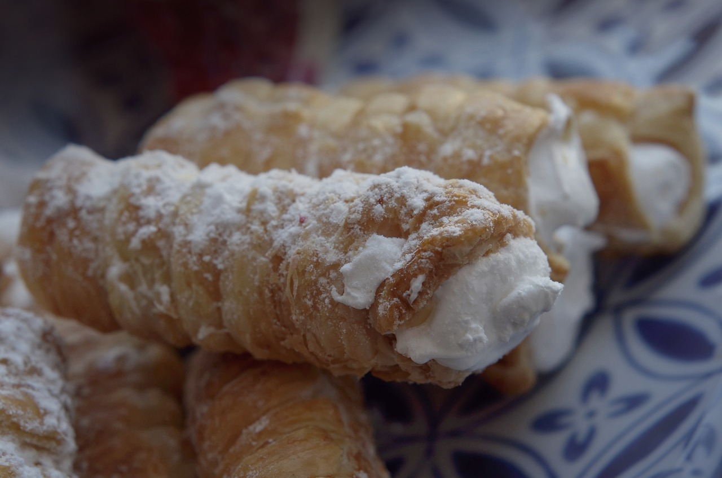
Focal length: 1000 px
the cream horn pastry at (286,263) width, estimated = 0.033 meters
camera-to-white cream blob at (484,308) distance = 0.168 meters
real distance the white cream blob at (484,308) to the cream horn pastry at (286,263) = 0.037 meters
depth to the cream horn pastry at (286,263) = 0.180 meters
